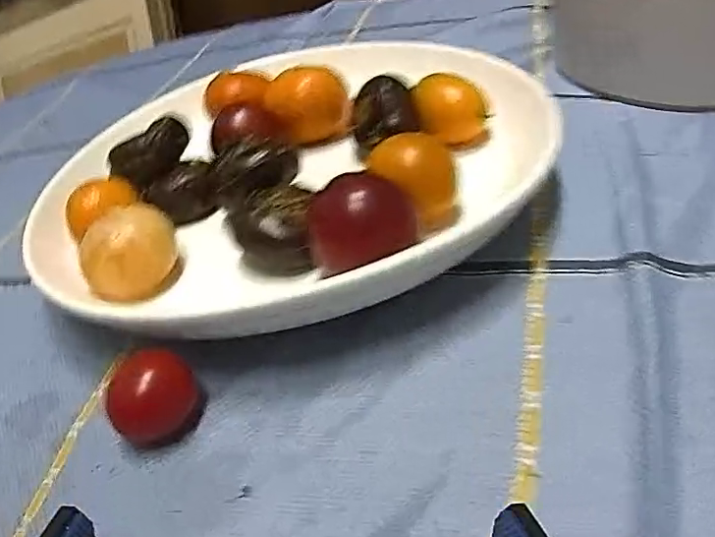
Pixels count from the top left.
### Does the left side of the frame lie nearer to the tomato located at [152, 395] than the right side does?
Yes.

### Suppose someone pokes the white plate located at [523, 120] so it slides right in the picture; does it go away from the centre or toward the centre of the frame?
Away from the centre.

